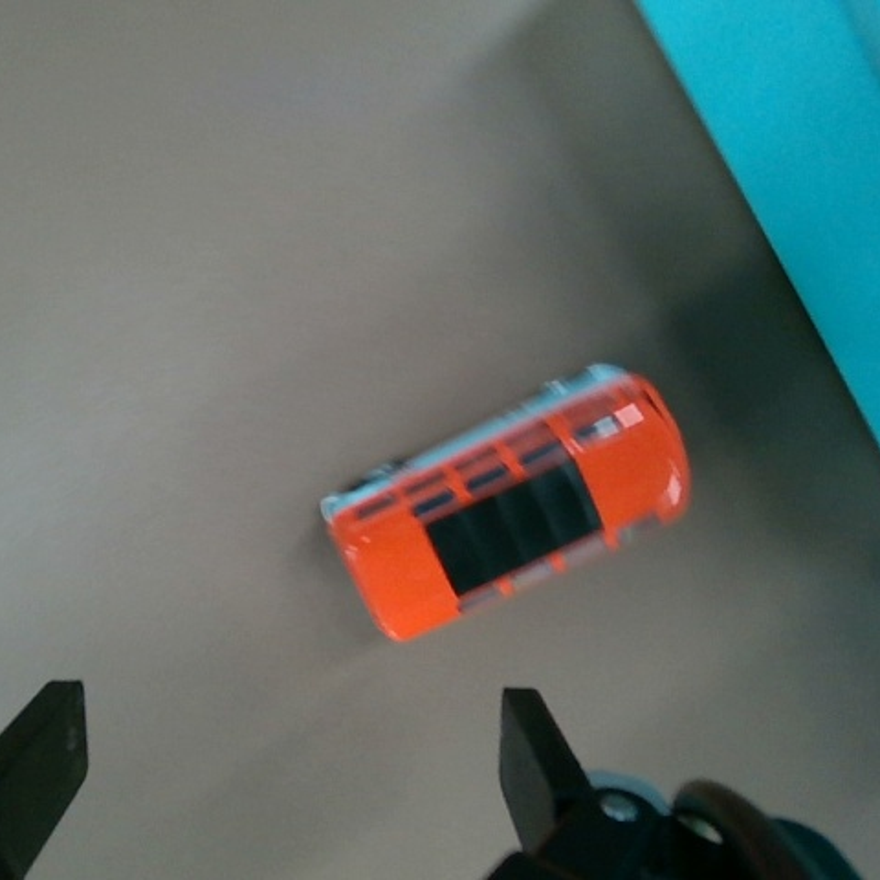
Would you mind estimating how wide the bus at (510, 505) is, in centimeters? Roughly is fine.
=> About 5 cm
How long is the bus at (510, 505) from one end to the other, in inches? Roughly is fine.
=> About 4 in
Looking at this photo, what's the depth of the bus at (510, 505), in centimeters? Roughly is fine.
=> About 22 cm
